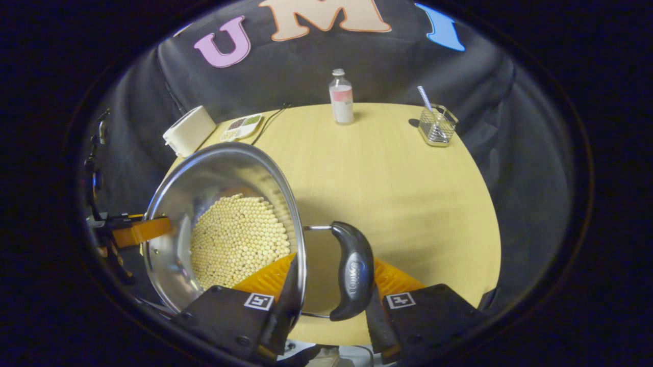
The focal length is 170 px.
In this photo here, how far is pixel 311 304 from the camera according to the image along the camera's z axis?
208 mm

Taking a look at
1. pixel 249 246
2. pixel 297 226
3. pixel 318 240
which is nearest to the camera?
pixel 297 226

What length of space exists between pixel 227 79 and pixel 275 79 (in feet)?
0.735

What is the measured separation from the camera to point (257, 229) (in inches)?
7.21

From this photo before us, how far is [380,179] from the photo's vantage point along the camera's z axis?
0.334 meters

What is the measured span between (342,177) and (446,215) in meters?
0.240

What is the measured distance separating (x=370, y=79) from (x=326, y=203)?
0.492 metres

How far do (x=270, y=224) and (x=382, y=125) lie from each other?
43.8cm

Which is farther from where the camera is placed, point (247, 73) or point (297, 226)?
point (247, 73)

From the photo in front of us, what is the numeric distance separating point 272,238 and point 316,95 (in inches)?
23.15

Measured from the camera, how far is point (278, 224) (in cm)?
18.0

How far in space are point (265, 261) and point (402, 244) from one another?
0.220 metres

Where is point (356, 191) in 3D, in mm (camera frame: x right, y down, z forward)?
(58, 8, 326)

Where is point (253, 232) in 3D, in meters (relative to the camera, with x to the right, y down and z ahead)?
(-0.090, 0.061, 0.182)

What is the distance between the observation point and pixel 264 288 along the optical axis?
0.078 m

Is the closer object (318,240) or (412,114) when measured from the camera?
(318,240)

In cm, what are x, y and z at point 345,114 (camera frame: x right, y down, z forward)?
(5.0, -23.8, 42.4)

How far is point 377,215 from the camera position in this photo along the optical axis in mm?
289

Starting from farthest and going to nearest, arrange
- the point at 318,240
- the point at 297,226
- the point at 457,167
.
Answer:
1. the point at 457,167
2. the point at 318,240
3. the point at 297,226

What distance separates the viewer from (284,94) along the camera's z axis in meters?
0.534

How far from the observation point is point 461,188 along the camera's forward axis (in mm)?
287

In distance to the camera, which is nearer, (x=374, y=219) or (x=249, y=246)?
(x=249, y=246)

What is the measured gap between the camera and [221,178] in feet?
0.635
